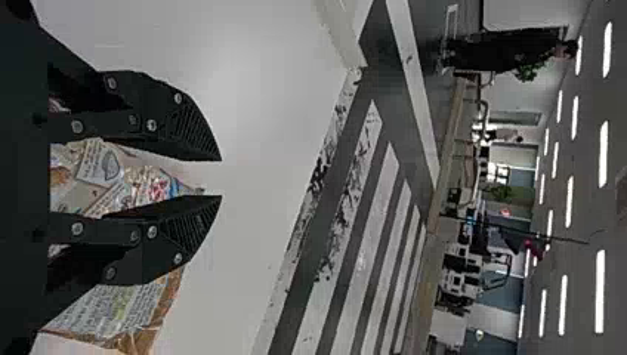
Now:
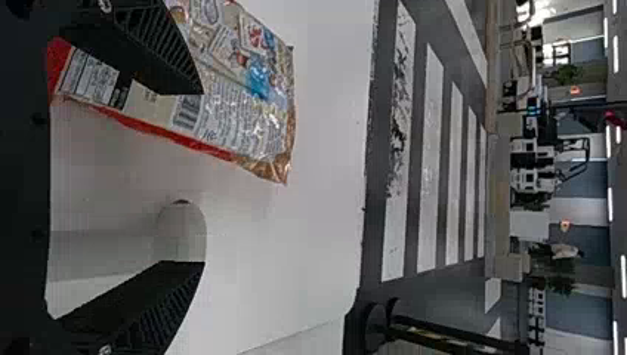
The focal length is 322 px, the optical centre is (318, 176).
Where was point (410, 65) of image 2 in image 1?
[368, 159]
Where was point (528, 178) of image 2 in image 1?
[455, 281]
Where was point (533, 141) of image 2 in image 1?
[465, 247]
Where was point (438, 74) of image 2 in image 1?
[393, 171]
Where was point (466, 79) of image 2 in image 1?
[418, 179]
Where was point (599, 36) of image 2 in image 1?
[532, 169]
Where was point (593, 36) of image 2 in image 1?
[528, 167]
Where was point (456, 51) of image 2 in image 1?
[413, 153]
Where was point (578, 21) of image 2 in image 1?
[519, 152]
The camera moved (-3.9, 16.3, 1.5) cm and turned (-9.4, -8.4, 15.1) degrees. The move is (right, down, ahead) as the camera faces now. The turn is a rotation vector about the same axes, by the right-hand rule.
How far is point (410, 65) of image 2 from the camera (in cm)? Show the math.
In image 1: (368, 159)
Lens distortion: small
With the camera's turn undone = (368, 159) rotated by (9.4, 8.4, -15.1) degrees = (406, 84)
Disparity in y = 84 - 65 = 19 px
Pixels from centre = 84 - 176 = -92 px
Depth = (focal length · move down - pixels from centre · move ahead) / disparity = (322 · 16.3 - (-92) · 1.5) / 19 = (5248.6 - (-138)) / 19 = 5386.6 / 19 = 283.5 cm
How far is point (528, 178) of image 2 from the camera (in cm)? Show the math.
In image 1: (455, 281)
Lens distortion: small
With the camera's turn undone = (455, 281) rotated by (9.4, 8.4, -15.1) degrees = (527, 185)
Disparity in y = 185 - 178 = 7 px, too small to triangulate
Estimated depth ≈ 772.0 cm
